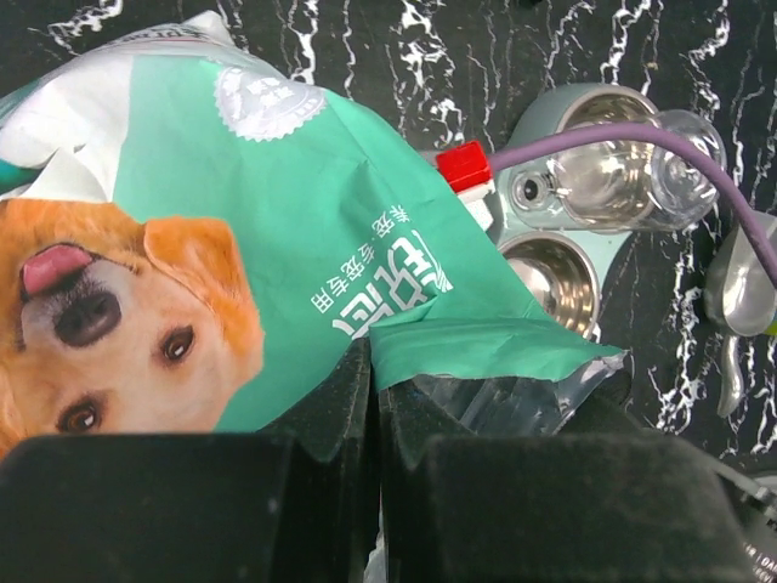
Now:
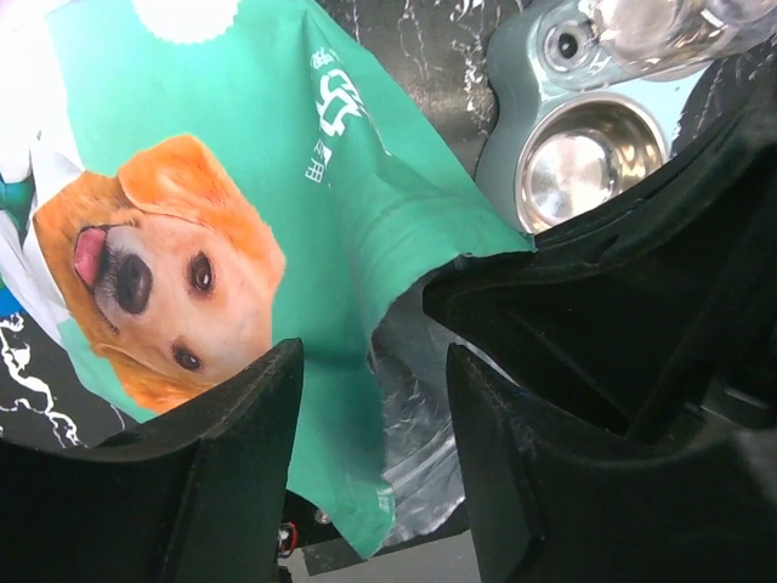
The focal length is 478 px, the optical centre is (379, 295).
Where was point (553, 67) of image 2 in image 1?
[517, 204]
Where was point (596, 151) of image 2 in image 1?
[541, 280]
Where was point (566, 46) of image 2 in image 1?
[529, 190]
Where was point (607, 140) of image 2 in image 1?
[552, 273]
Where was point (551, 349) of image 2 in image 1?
moved
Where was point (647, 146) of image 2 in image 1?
[584, 284]
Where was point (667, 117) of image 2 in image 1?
[600, 264]
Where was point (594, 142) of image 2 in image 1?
[540, 273]
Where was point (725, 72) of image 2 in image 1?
[643, 235]
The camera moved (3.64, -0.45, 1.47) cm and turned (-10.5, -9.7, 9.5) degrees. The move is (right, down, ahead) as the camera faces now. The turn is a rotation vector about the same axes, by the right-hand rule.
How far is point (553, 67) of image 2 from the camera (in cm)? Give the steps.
In image 1: (517, 204)
Lens distortion: small
Corrected for the turn = (517, 204) rotated by (10.5, 9.7, -9.5) degrees = (594, 67)
Disparity in x = 594 - 553 = 41 px
Pixels from centre = 594 - 379 = 215 px
Depth = (focal length * move right - pixels from centre * move ahead) / disparity = (478 * 3.64 - 215 * 1.47) / 41 = (1739.92 - 316.05) / 41 = 1423.87 / 41 = 34.7 cm
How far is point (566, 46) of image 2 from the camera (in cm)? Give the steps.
In image 1: (529, 190)
Lens distortion: small
Corrected for the turn = (529, 190) rotated by (10.5, 9.7, -9.5) degrees = (607, 47)
Disparity in x = 607 - 566 = 41 px
Pixels from centre = 607 - 379 = 228 px
Depth = (focal length * move right - pixels from centre * move ahead) / disparity = (478 * 3.64 - 228 * 1.47) / 41 = (1739.92 - 335.16) / 41 = 1404.76 / 41 = 34.3 cm
